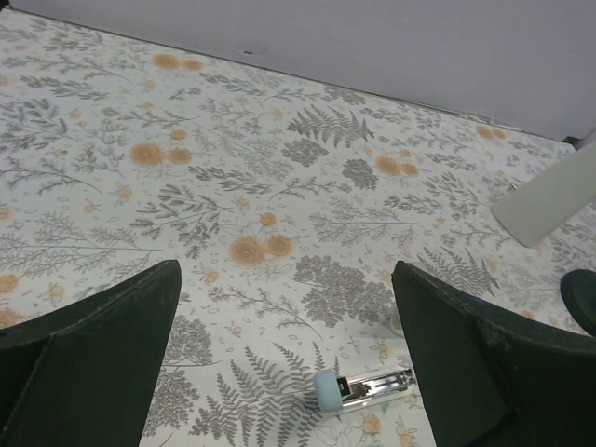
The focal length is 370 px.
<question>So which is further, the point at column 388, row 172 or the point at column 246, row 387? Reply in plain English.</question>
<answer>Looks like the point at column 388, row 172.</answer>
<question>Is the point at column 294, row 84 or is the point at column 372, row 312 the farther one from the camera? Reply in plain English.</question>
<answer>The point at column 294, row 84, I'd say.</answer>
<question>Which has more distance from the camera: the point at column 463, row 76 or the point at column 281, row 135? Reply in plain English.</question>
<answer>The point at column 463, row 76 is further.</answer>
<question>Is the point at column 69, row 31 at less than 100 cm from the camera? (Y/N)</question>
<answer>Y</answer>
<question>How far are the point at column 463, row 76 and the point at column 246, row 387 from each other in cm? Reply in plain English.</question>
<answer>Roughly 68.1 cm.</answer>
<question>How far is the point at column 388, row 172 located from the point at column 372, row 312 in cm? Reply in plain English.</question>
<answer>They're about 24.4 cm apart.</answer>
